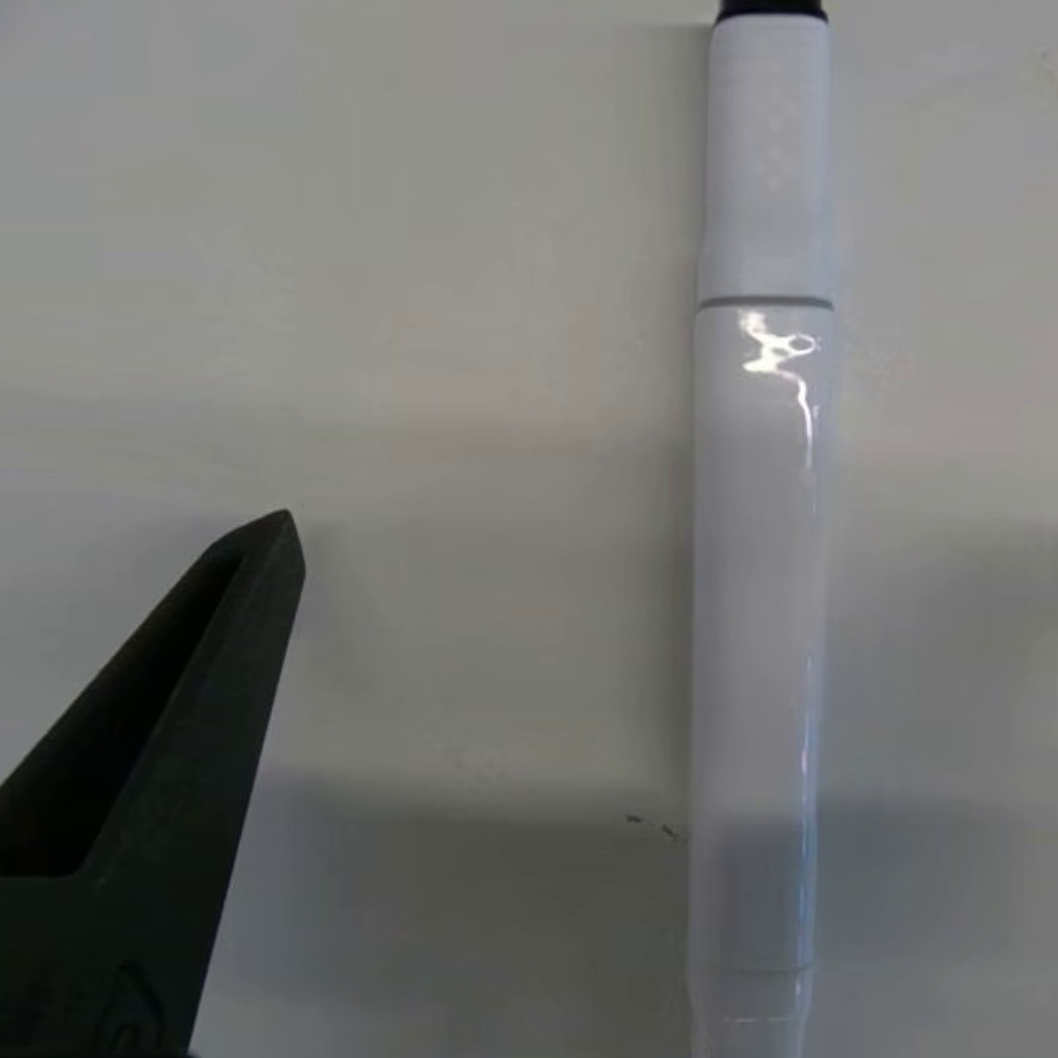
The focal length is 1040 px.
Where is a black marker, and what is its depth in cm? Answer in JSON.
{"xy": [758, 643], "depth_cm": 12.7}
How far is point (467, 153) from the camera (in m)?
0.13
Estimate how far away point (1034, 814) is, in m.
0.14
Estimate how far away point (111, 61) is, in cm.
12.8
